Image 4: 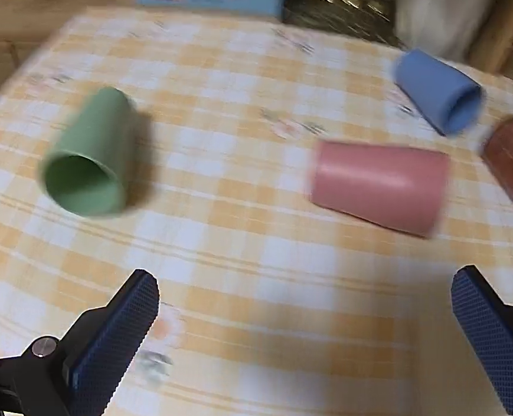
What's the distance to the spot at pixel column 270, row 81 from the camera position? Roughly 40.2 cm from the viewpoint.
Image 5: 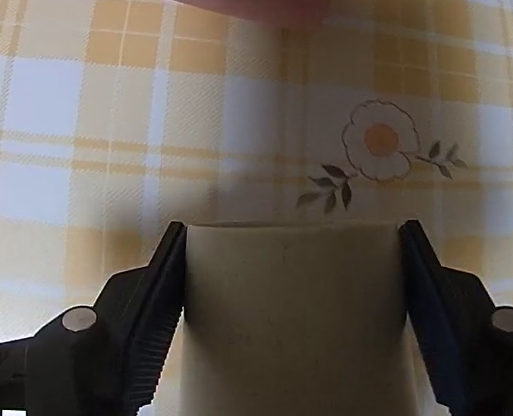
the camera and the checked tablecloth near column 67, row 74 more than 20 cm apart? No.
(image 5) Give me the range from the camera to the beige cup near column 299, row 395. Roughly 9.5 cm from the viewpoint.
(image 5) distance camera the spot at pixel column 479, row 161 Looks like 17.4 cm.
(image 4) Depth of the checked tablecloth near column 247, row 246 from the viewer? Looks like 28.2 cm.
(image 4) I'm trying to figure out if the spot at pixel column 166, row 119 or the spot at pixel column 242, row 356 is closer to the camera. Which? The spot at pixel column 242, row 356.
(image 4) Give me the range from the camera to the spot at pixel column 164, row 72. The spot at pixel column 164, row 72 sits about 40.4 cm away.
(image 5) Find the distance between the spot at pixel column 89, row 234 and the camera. Roughly 14.4 cm from the viewpoint.
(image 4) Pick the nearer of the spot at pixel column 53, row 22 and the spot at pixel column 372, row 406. The closer one is the spot at pixel column 372, row 406.
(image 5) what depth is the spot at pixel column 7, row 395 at Estimated at 7.3 cm.
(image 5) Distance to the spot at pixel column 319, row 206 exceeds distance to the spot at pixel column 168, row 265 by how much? It's 5.5 cm farther away.
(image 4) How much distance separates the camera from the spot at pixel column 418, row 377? Approximately 22.3 cm.
